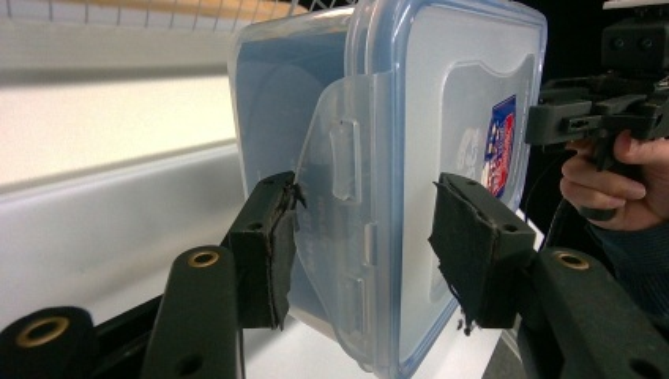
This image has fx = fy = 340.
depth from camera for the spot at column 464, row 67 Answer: roughly 13.5 cm
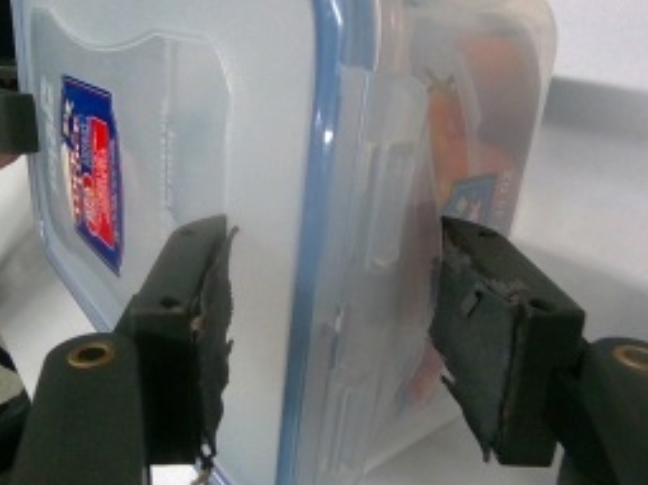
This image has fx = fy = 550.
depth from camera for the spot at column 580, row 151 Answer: roughly 17.4 cm
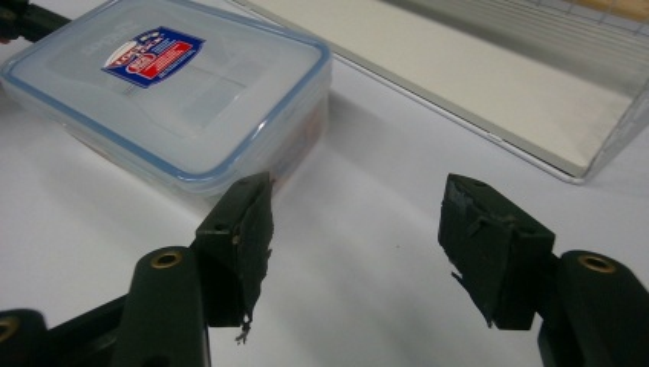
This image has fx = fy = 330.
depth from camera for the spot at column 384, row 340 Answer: roughly 17.0 cm
